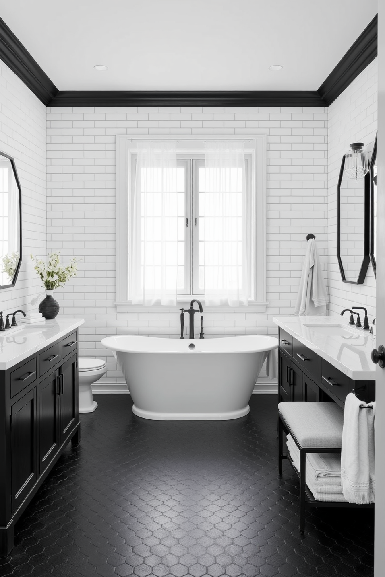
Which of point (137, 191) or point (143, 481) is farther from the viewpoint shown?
point (137, 191)

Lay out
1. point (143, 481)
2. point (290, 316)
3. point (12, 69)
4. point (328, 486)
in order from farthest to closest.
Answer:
point (290, 316), point (12, 69), point (143, 481), point (328, 486)

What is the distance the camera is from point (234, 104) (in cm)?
497

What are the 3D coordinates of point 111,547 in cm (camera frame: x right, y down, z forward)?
(-40, 129, 232)

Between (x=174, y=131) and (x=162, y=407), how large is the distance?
9.41 feet

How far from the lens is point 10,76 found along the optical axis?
389 cm

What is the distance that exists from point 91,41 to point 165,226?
6.18 ft

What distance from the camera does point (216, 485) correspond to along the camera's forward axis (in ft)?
9.80

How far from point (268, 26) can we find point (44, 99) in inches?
96.2

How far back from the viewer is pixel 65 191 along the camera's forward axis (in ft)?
16.5

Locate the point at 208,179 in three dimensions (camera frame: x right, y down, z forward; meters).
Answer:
(0.17, -1.17, 5.00)

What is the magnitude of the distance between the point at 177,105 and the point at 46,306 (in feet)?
8.43

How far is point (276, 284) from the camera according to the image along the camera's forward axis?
201 inches

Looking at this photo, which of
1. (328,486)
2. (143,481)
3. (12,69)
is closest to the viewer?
(328,486)

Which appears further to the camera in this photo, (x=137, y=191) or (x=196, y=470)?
(x=137, y=191)

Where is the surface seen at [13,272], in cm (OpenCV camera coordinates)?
(-149, -13, 390)

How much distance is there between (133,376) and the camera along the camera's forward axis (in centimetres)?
423

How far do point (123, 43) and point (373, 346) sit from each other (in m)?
3.04

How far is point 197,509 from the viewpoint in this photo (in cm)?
269

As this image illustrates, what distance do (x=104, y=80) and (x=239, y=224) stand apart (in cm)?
196

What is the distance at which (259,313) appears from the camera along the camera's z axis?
509 centimetres

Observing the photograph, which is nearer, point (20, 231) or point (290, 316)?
point (20, 231)

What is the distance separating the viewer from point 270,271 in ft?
16.7
